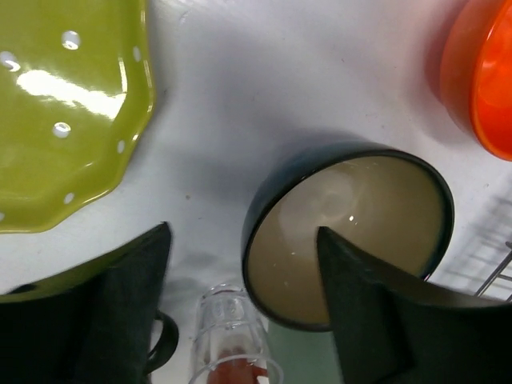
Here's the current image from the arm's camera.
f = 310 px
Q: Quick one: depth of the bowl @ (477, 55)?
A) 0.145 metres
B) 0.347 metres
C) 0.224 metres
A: A
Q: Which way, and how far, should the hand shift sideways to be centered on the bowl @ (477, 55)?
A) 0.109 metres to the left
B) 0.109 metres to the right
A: B
